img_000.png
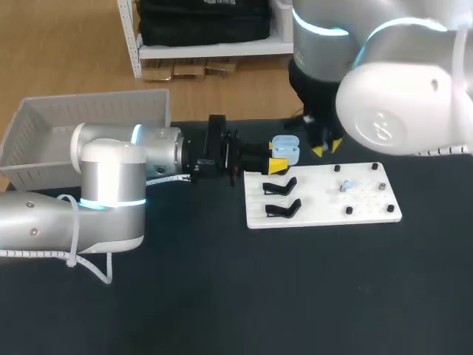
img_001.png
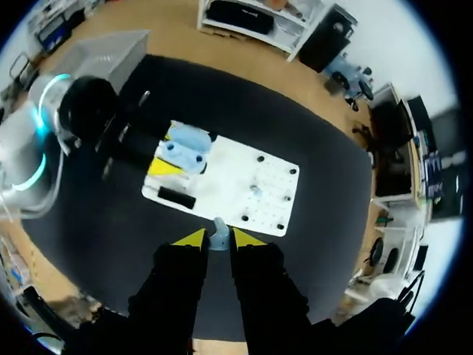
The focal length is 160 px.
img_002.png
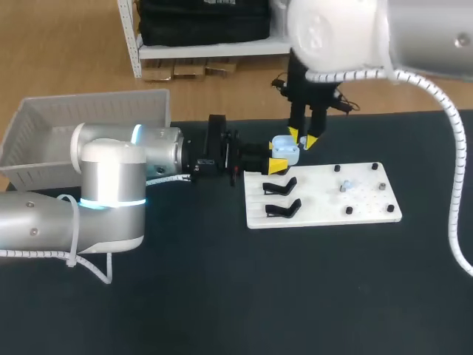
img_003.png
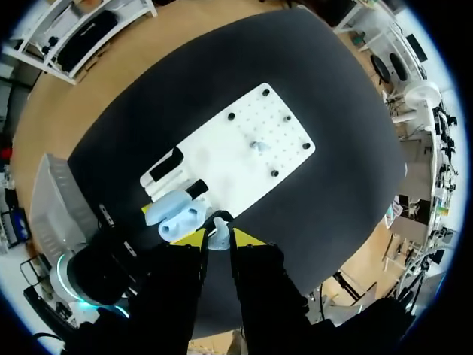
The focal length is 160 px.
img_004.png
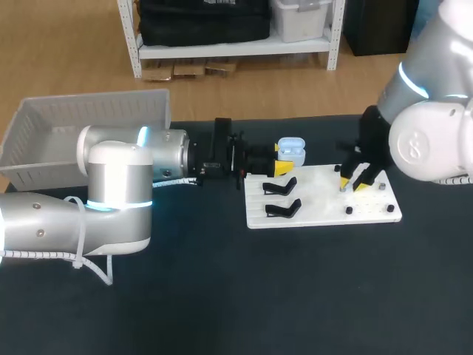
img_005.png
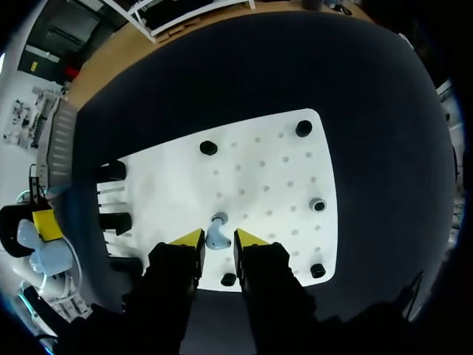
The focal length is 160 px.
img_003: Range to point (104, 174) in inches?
9.7 inches

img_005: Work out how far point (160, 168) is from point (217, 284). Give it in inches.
5.2 inches

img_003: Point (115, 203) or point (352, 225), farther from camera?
point (352, 225)

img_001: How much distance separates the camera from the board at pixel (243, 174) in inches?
12.3 inches

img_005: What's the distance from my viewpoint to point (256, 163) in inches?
5.1 inches

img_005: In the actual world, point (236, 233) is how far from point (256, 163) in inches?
2.3 inches

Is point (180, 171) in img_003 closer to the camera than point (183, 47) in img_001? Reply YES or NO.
YES

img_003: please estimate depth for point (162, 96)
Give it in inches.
9.8 inches

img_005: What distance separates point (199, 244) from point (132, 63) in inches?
12.3 inches

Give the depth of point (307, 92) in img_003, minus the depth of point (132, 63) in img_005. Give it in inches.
3.5 inches

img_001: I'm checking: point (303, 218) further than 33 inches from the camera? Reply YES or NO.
NO

